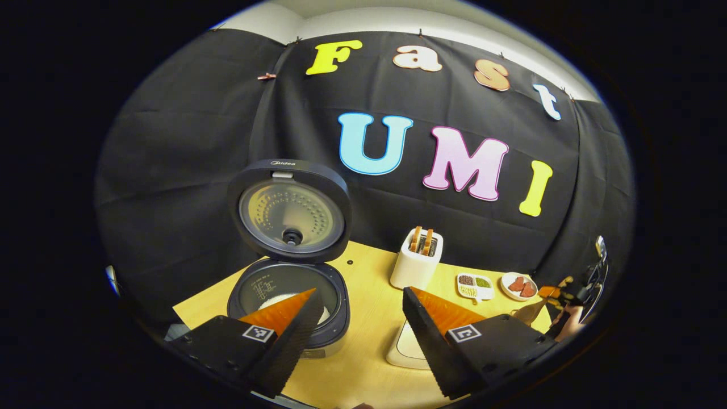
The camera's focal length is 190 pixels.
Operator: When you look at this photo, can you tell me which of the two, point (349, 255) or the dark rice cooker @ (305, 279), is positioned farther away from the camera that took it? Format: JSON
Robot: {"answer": "point (349, 255)"}
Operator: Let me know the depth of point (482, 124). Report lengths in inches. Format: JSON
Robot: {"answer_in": 23.3}
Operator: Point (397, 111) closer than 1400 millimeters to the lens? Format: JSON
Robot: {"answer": true}
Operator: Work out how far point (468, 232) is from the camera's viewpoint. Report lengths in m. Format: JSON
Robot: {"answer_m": 0.731}
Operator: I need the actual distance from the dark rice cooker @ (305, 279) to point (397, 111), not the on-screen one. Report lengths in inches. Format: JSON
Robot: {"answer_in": 31.2}
